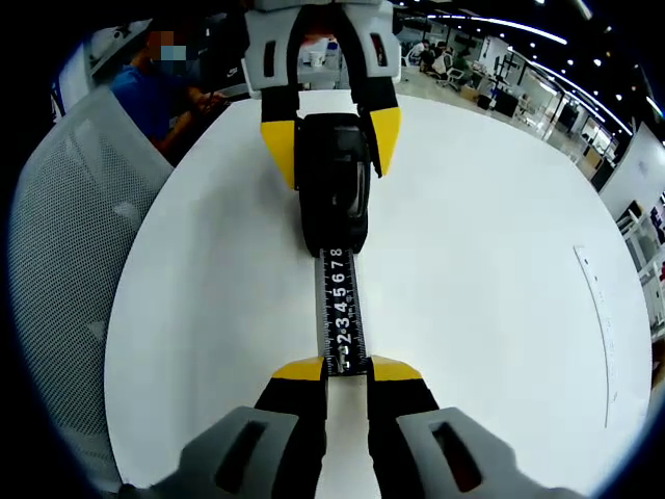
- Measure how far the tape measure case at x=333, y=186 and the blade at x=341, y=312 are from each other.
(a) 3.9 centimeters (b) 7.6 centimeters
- b
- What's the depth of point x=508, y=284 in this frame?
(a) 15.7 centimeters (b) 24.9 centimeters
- a
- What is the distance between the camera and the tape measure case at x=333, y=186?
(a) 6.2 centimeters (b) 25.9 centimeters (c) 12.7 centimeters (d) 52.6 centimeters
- c
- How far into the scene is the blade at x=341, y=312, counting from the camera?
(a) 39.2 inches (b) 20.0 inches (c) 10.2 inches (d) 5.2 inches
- d
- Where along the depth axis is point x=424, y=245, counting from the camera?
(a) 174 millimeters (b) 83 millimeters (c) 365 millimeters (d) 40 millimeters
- a
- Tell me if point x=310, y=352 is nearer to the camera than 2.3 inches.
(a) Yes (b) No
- b
